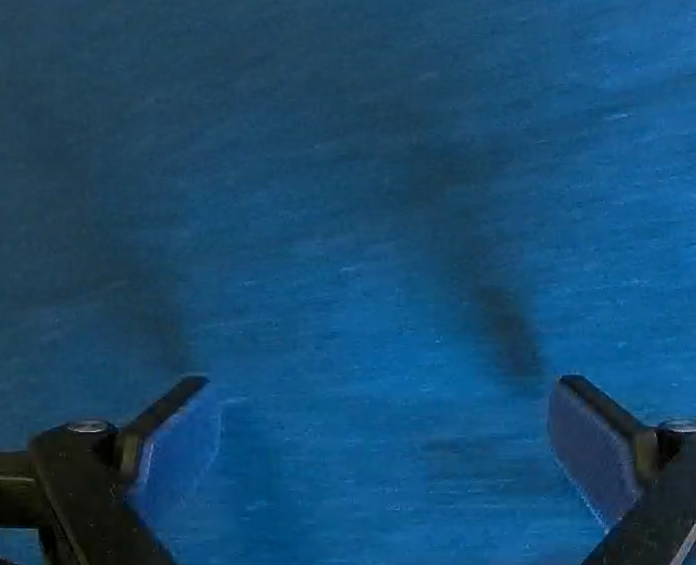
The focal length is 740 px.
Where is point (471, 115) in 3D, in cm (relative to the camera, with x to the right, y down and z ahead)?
(2.6, -3.5, 15.2)

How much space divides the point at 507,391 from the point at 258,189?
0.217 ft

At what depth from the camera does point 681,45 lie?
14.7cm

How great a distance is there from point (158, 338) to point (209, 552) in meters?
0.046

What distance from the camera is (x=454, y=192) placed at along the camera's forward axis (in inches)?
5.87

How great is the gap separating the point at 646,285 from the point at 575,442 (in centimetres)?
4.6

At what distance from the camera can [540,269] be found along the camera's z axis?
0.143m

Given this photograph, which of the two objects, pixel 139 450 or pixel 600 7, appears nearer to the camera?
pixel 139 450

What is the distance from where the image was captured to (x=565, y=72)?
150 mm

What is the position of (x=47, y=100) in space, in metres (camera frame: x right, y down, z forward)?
(-0.075, -0.044, 0.171)

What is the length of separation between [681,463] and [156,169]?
0.406 ft

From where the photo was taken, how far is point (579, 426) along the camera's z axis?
0.106 metres

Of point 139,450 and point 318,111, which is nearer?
point 139,450

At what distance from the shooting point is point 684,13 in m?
0.148

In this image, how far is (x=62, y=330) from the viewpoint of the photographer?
0.158 meters

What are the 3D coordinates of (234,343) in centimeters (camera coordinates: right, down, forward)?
(-2.3, 1.3, 15.0)

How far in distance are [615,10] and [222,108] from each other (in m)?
0.091

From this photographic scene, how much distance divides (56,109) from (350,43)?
7.4 centimetres

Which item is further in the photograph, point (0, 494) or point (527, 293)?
point (527, 293)

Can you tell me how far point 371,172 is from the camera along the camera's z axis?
0.153 metres

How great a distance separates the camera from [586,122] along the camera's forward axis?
14.8 centimetres
